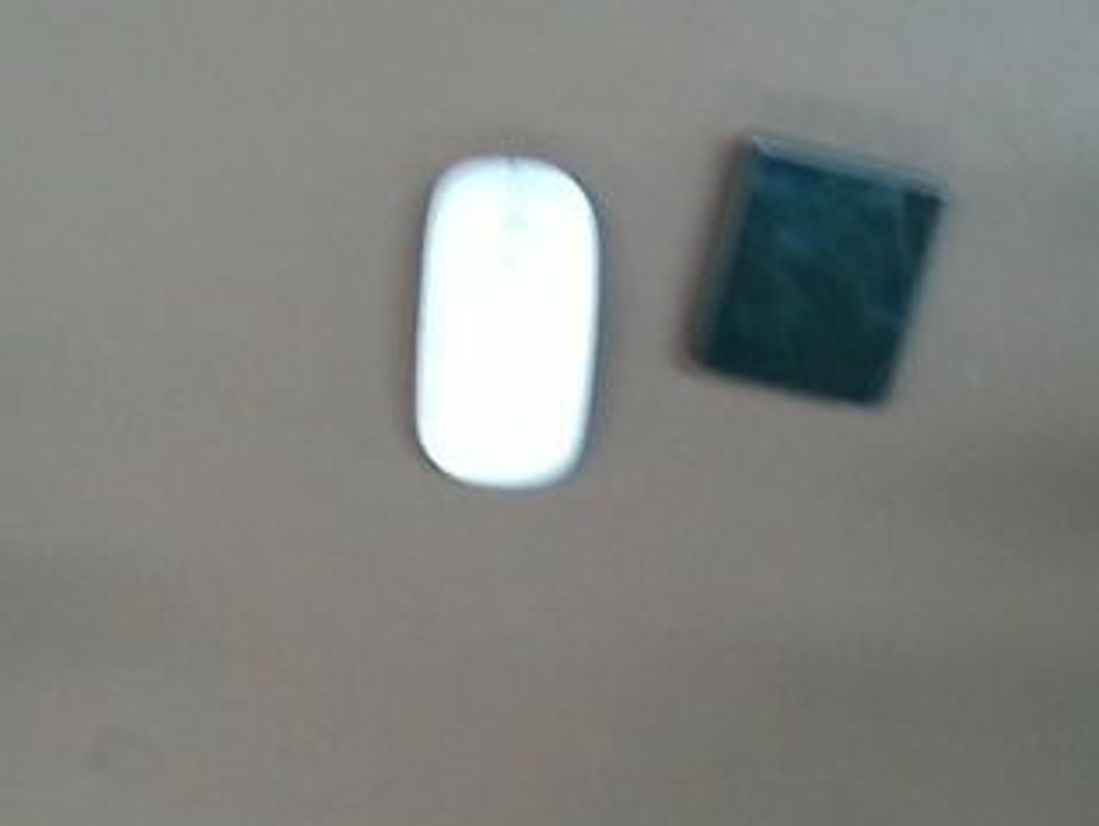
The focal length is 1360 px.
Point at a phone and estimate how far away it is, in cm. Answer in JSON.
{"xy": [813, 271], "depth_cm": 47.9}
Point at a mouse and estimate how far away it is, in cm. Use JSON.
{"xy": [505, 320], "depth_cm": 46.8}
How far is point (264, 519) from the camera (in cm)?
49.8
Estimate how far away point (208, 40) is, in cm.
46.9
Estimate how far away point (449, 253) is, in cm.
46.4
